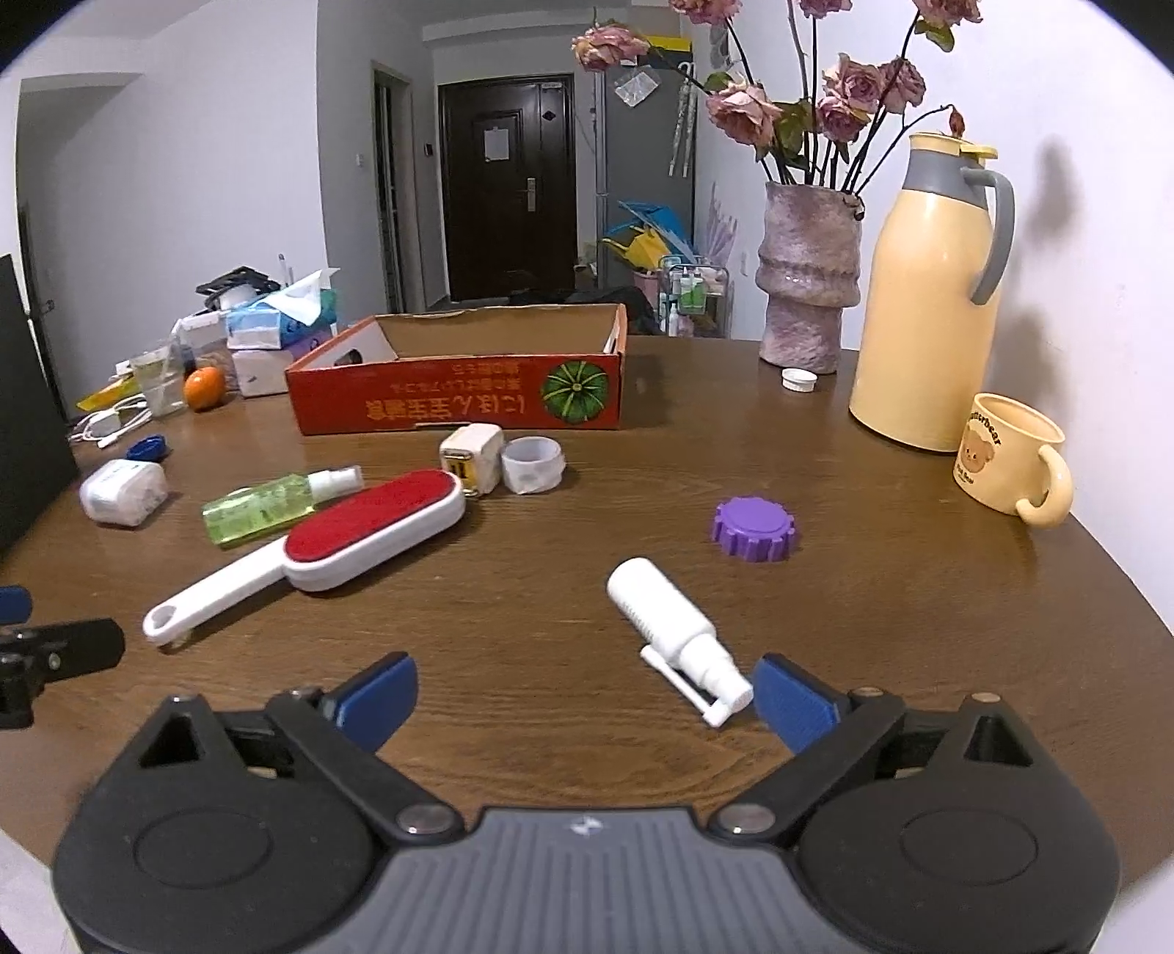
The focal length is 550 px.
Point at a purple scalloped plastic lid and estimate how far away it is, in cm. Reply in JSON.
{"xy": [752, 528], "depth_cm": 32.7}
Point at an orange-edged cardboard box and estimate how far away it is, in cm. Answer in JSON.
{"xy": [540, 365], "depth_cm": 44.8}
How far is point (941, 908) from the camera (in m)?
0.035
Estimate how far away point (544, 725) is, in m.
0.234
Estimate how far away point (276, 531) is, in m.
0.360
